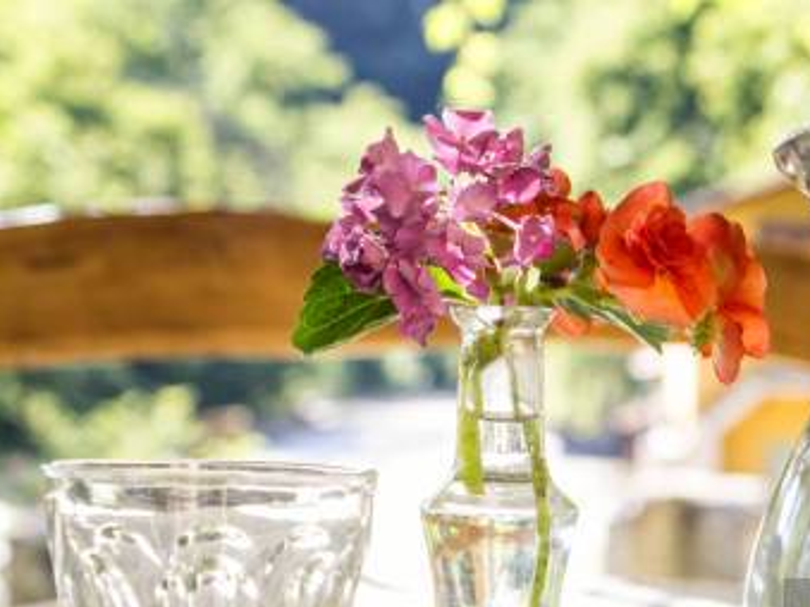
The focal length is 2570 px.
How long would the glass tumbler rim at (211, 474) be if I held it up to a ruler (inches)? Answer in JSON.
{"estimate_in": 3.0}
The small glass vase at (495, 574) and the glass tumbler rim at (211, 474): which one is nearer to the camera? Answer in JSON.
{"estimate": "glass tumbler rim"}
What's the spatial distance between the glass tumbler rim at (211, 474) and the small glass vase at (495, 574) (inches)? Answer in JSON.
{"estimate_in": 4.6}
